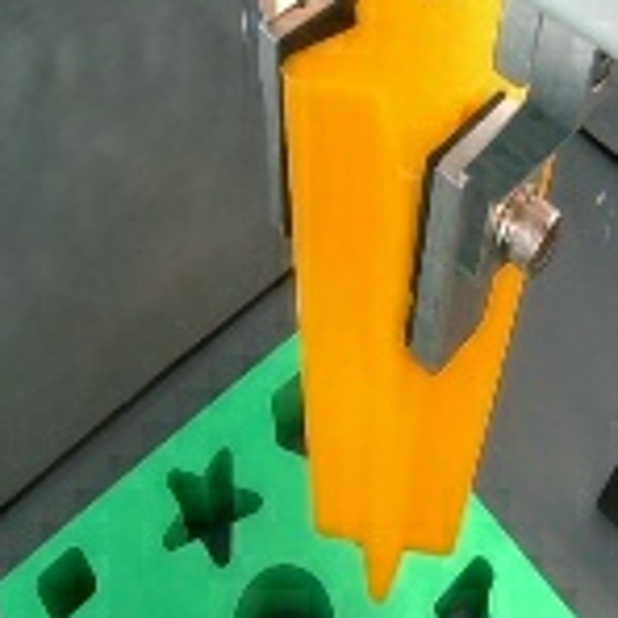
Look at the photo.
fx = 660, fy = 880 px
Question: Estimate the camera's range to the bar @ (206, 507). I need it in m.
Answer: Approximately 0.391m.

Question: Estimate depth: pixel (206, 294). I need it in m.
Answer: Approximately 0.477m.

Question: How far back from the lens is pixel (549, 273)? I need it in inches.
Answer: Approximately 20.4in.

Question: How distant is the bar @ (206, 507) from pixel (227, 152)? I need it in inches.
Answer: Approximately 7.8in.

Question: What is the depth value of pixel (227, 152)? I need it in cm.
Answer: Approximately 48.6cm.

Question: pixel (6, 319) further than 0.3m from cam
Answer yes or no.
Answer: Yes.

